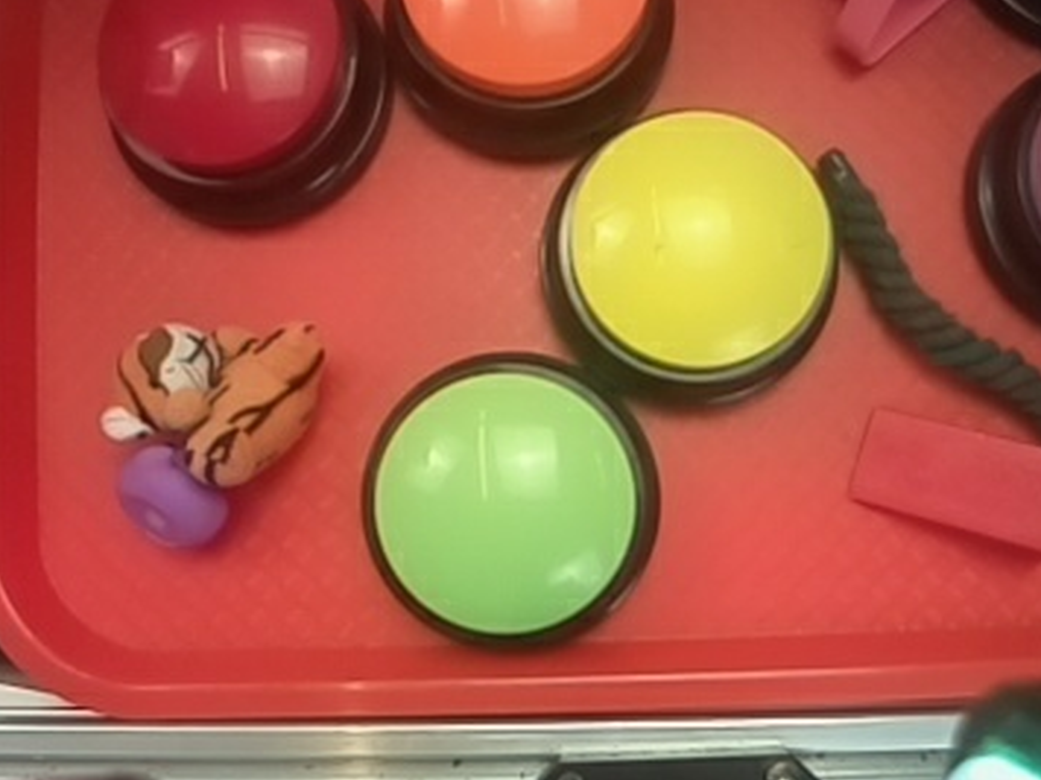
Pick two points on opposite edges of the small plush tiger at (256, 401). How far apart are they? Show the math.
Physical span ≈ 4.6 cm
Endpoints: (229, 488), (280, 329)
Span in the image = sqrt((280 - 229)^2 + (488 - 329)^2) = 167 px
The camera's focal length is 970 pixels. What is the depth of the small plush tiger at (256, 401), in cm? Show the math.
Distance = focal length * physical span / span in the image = 970 * 4.6 / 167 = 26.7 cm
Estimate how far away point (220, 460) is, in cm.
25.1
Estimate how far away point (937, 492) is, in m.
0.287
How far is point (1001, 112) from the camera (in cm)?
28.6
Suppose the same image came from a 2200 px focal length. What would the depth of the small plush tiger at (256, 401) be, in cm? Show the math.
Distance = focal length * physical span / span in the image = 2200 * 4.6 / 167 = 60.6 cm
